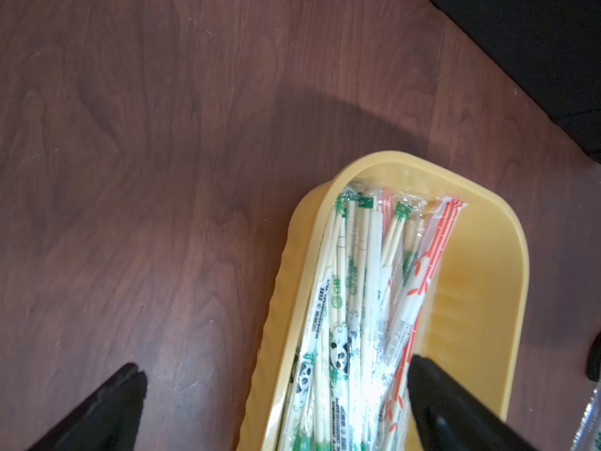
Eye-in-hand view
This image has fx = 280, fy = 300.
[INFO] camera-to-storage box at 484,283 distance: 20.7 cm
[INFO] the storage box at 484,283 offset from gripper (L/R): Right 15.1 cm
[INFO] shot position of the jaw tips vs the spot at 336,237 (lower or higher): Lower
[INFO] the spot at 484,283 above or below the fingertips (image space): Above
